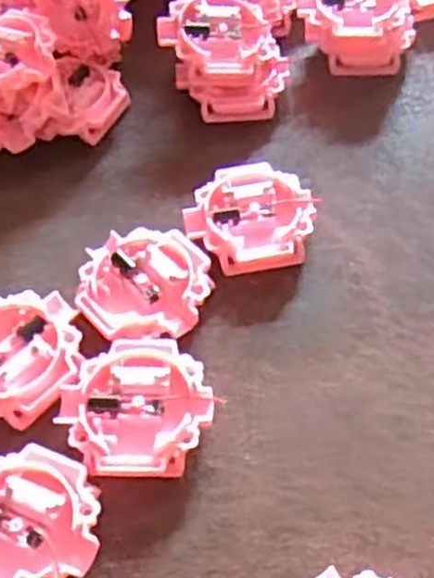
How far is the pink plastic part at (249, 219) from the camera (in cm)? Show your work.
Edge pixels: (182, 219), (315, 219)
True size ≈ 5.9 cm
Apparent size = 315 - 182 = 133 px
Focal length ≈ 740 px
Distance = focal length × true size / apparent size = 740 × 5.9 / 133 = 32.8 cm
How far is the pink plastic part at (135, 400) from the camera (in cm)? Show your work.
Edge pixels: (53, 420), (213, 420)
True size ≈ 6.0 cm
Apparent size = 213 - 53 = 160 px
Distance = focal length × true size / apparent size = 740 × 6.0 / 160 = 27.8 cm
